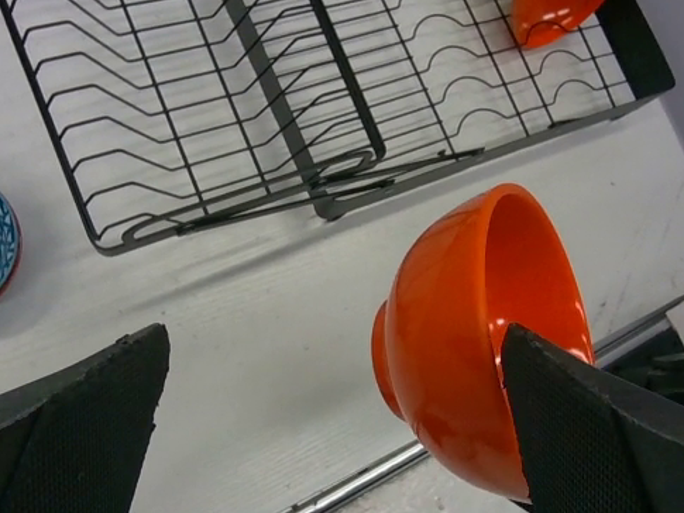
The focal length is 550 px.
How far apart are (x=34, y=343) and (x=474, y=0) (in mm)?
537

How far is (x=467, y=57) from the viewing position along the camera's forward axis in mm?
575

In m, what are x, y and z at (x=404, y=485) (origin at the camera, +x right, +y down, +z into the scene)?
(0.054, 0.199, 0.467)

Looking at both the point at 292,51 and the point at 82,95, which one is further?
the point at 292,51

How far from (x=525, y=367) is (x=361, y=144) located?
423mm

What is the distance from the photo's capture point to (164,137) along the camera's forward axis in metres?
0.49

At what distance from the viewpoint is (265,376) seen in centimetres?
46.4

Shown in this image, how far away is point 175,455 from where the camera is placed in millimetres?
432

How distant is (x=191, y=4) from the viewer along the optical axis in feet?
1.69

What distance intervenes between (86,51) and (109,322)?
237mm

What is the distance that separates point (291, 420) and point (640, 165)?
48.5cm

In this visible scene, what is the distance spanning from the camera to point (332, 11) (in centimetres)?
54.7

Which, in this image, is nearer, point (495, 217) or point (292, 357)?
point (495, 217)

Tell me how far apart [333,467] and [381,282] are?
0.552 ft

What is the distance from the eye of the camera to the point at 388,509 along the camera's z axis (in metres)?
0.46

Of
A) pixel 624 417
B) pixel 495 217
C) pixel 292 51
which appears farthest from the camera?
pixel 292 51

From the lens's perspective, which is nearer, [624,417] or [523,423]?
[624,417]

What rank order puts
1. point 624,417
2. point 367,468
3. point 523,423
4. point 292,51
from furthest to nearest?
point 292,51, point 367,468, point 523,423, point 624,417

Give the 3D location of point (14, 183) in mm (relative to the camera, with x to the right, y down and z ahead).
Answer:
(-262, -58, 446)

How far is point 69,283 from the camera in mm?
441

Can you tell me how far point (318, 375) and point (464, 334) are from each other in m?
0.34

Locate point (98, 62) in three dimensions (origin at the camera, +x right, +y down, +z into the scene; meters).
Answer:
(-0.211, -0.167, 0.484)

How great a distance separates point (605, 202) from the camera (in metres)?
0.60
